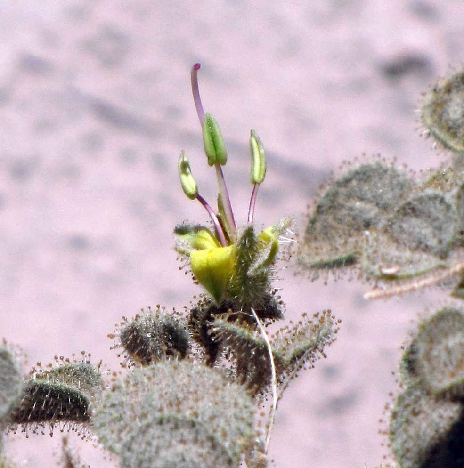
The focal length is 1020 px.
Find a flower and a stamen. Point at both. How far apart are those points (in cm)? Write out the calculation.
Flower: at (227, 244), depth ≈ 7.9 cm
Stamen: at (225, 202), depth ≈ 7.9 cm
Gap in the image plane ≈ 0.3 cm
Depth gap = 7.9 - 7.9 = 0.0 cm
Straight-line distance = √(gap in the image plane² + depth gap²) = √(0.3² + 0.0²) = 0.3 cm
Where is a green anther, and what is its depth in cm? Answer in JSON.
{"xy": [257, 158], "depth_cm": 8.0}
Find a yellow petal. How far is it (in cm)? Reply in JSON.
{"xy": [214, 269], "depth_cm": 7.5}
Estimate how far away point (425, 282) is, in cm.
6.3
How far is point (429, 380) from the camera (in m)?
0.061
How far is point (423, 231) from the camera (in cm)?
6.5
